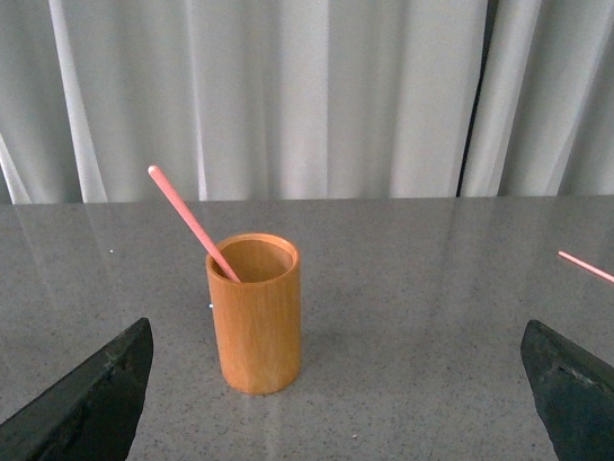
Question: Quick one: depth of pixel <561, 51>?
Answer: Somewhere near 27.2 inches.

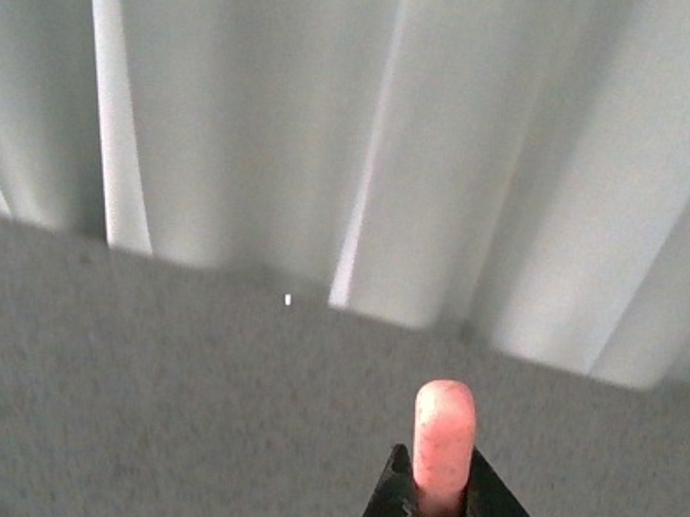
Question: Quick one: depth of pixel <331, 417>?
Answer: Somewhere near 19.2 inches.

